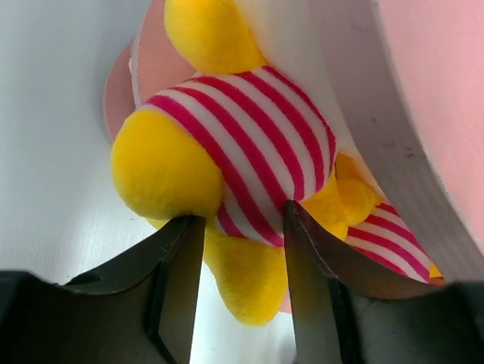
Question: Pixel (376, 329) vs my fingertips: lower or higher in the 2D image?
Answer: lower

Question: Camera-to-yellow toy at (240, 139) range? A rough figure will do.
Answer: 5 inches

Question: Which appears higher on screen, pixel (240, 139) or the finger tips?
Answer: pixel (240, 139)

